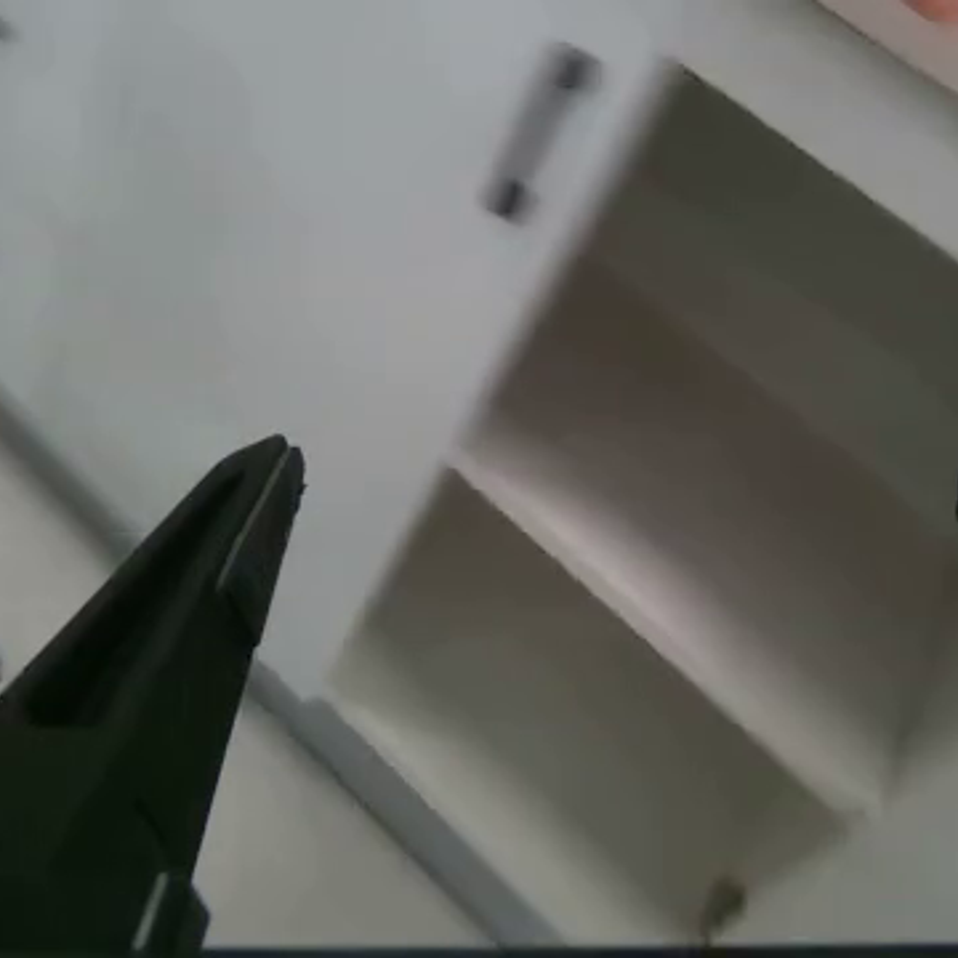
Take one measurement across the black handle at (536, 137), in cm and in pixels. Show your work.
Real span ≈ 10.5 cm
Edge pixels: (498, 215), (580, 51)
Span in pixels = √((580 − 498)² + (215 − 51)²) = 183 px
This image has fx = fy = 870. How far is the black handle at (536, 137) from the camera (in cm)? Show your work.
Distance = focal length × real span ÷ span in pixels = 870 × 10.5 ÷ 183 = 49.9 cm
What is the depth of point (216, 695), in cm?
9.2
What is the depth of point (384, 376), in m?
0.628
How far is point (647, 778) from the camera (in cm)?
78.6
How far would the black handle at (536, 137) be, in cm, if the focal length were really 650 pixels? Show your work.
Distance = focal length × real span ÷ span in pixels = 650 × 10.5 ÷ 183 = 37.3 cm
